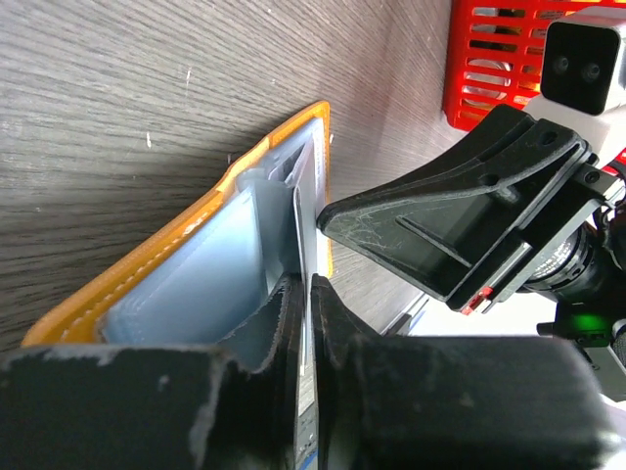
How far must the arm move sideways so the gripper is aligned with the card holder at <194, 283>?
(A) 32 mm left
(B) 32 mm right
A
